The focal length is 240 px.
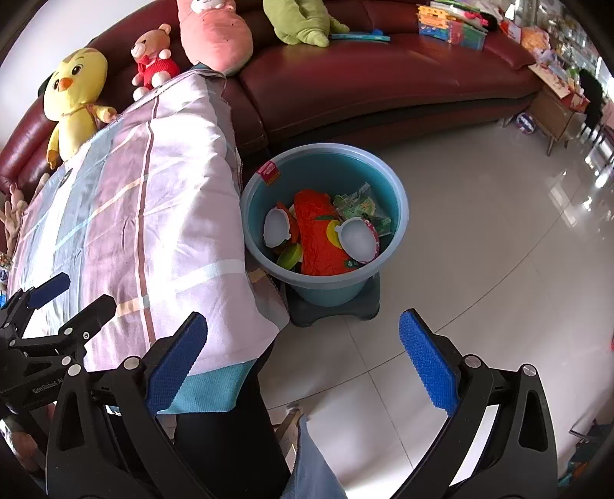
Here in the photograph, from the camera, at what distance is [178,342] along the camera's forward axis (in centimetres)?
8.0

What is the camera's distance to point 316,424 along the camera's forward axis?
52.5 cm

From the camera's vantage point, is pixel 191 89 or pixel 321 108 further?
pixel 321 108

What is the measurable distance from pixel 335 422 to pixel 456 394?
64.5 centimetres

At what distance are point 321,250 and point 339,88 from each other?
1.514ft

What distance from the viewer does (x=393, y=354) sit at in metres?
0.584

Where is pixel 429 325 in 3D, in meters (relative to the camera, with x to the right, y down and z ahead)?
(0.376, 0.232, 0.602)

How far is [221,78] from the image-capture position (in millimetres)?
448

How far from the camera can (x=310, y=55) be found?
549mm

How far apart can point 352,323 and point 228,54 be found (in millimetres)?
929

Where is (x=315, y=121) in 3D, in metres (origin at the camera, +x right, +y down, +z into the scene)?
(0.031, -0.331, 0.555)

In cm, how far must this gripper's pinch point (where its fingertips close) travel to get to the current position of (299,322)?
49.7

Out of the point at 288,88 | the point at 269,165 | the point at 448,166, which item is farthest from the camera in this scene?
the point at 448,166

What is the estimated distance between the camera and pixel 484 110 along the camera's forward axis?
70.7cm

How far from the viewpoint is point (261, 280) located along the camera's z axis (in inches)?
11.13

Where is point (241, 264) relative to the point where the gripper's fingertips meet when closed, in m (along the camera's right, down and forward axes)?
(-0.064, -0.020, 0.105)

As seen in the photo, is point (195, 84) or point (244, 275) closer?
point (244, 275)

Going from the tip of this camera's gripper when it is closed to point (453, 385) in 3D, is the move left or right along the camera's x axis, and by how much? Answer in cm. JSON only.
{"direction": "right", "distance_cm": 4.7}

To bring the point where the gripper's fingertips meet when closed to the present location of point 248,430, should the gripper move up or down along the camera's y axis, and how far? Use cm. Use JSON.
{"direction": "down", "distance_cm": 18.5}

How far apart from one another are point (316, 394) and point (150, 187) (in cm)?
62.6

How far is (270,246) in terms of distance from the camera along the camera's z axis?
0.360 meters

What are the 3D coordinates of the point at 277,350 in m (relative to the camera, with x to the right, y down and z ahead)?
(-0.074, 0.296, 0.631)

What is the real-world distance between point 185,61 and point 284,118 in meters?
0.548

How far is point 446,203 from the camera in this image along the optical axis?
765 millimetres

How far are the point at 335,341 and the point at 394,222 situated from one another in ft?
1.424

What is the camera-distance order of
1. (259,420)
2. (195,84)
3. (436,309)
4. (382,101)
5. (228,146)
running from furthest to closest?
(436,309) → (382,101) → (195,84) → (228,146) → (259,420)

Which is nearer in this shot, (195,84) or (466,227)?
(195,84)
